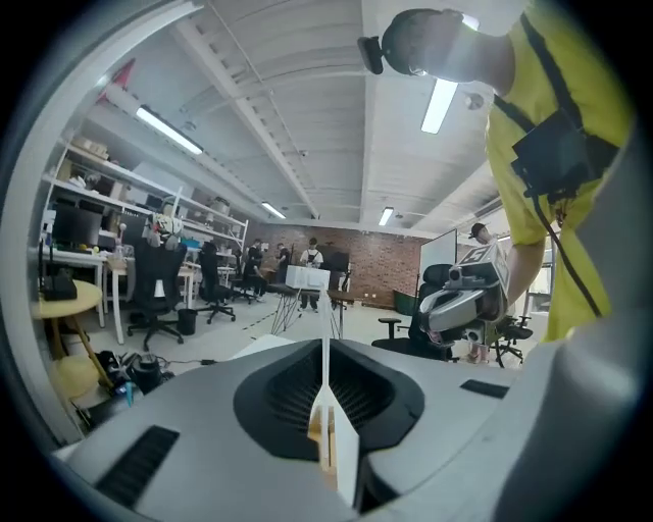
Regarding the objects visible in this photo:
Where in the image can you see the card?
(327, 377)

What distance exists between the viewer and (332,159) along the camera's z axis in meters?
2.53

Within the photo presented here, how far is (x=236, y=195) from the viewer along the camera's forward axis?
3906mm

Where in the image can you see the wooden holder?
[315, 435]

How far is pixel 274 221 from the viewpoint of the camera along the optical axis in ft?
17.22

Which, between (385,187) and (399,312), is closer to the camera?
(385,187)

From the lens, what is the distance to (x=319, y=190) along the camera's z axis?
12.231 ft

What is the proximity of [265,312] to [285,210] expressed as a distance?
3348 millimetres

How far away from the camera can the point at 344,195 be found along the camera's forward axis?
3.80 metres

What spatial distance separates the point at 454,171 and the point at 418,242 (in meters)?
2.92

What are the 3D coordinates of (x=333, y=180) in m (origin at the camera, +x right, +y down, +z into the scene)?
(0.141, -1.810, 3.232)

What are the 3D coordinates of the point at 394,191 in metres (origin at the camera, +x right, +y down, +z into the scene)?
(1.546, -1.611, 3.191)

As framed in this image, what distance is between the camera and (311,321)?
291.6cm

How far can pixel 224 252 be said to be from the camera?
3.37 metres

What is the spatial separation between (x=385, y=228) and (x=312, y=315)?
3.53 m

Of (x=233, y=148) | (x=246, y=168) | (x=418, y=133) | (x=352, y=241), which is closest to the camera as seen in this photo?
(x=418, y=133)

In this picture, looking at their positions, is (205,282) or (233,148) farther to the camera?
(233,148)

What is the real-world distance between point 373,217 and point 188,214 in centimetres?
514.9

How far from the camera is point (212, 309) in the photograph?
6.826ft
